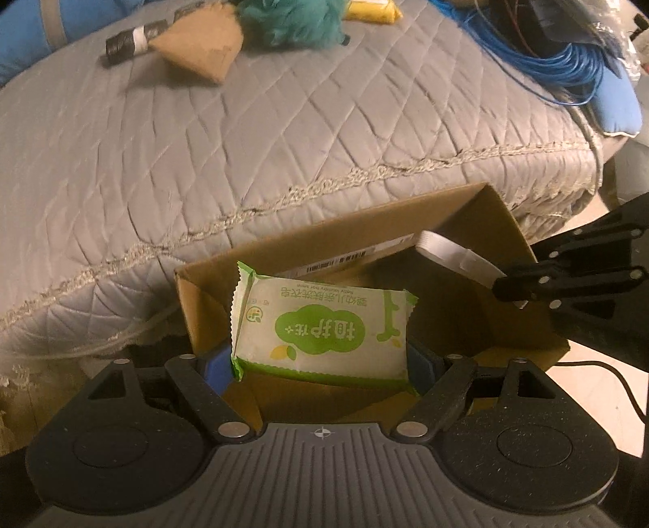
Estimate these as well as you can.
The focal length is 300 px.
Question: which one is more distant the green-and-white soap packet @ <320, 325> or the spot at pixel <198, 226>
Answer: The spot at pixel <198, 226>.

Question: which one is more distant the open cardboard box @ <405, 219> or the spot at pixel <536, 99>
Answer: The spot at pixel <536, 99>.

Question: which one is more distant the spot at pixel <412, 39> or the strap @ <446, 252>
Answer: The spot at pixel <412, 39>.

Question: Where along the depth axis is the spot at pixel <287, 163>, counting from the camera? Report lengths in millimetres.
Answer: 237 millimetres.

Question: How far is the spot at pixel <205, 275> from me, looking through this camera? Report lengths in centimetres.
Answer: 18.9 centimetres.

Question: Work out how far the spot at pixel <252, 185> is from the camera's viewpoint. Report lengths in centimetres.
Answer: 22.8 centimetres.

